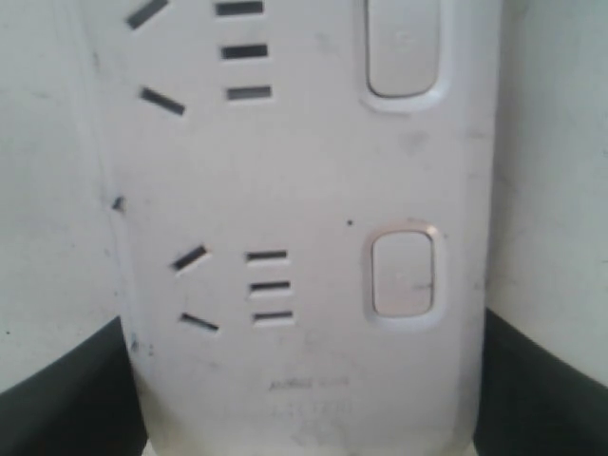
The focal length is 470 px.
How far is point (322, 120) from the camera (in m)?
0.065
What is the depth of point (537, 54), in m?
0.096
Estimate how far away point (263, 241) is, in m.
0.067
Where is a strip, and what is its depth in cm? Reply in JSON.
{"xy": [304, 190], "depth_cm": 6.5}
